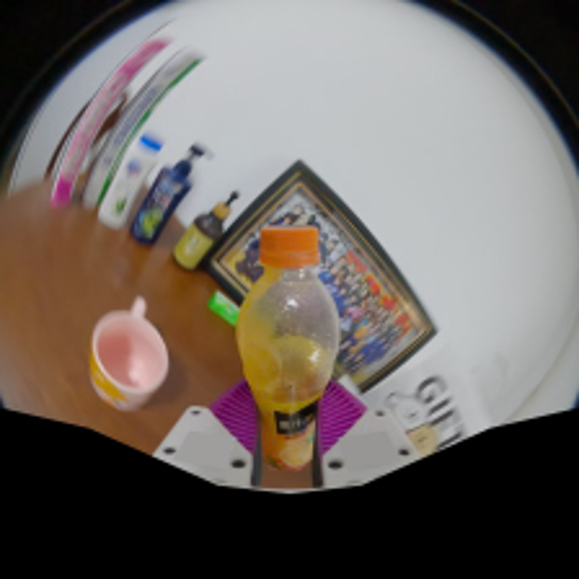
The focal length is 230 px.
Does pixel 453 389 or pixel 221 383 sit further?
pixel 453 389

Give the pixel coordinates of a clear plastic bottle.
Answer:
(285, 337)

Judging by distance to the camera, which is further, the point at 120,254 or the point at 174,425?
the point at 120,254

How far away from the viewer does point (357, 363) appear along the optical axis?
62.0 centimetres

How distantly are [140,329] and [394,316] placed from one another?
588mm

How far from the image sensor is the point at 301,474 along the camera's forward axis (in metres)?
0.315

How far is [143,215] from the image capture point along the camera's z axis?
373 millimetres

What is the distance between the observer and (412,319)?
58.4cm

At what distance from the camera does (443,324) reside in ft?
2.035

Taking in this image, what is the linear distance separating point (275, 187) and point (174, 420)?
48.7cm

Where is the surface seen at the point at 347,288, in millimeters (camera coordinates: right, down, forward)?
(142, 0, 555)

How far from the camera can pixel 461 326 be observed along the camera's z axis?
24.26 inches

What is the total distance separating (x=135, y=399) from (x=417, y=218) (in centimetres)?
69.0

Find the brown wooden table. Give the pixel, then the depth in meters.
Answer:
(104, 259), 0.308 meters

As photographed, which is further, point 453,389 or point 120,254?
point 453,389

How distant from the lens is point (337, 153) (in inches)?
19.21

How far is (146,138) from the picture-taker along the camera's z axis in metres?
0.284

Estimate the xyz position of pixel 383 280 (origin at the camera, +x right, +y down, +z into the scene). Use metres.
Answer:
(0.241, -0.020, 0.552)

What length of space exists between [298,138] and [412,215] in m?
0.361

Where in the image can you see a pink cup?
(125,352)
